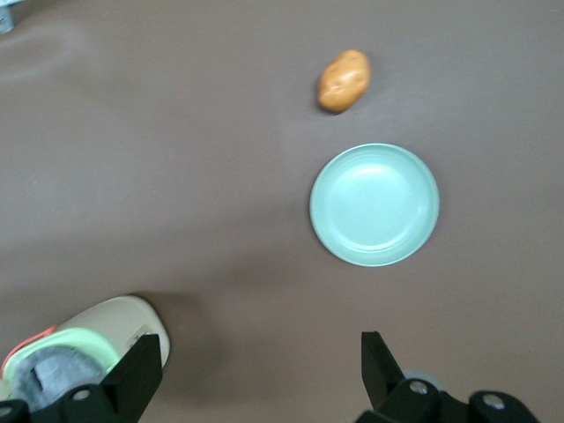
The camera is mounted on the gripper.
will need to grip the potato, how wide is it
Approximately 6.5 centimeters.

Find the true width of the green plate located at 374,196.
That'd be about 20.2 centimeters.

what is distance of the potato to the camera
About 49.3 centimeters from the camera.

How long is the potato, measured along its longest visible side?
Roughly 9.6 centimeters.

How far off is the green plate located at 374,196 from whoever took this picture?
About 55.4 centimeters.

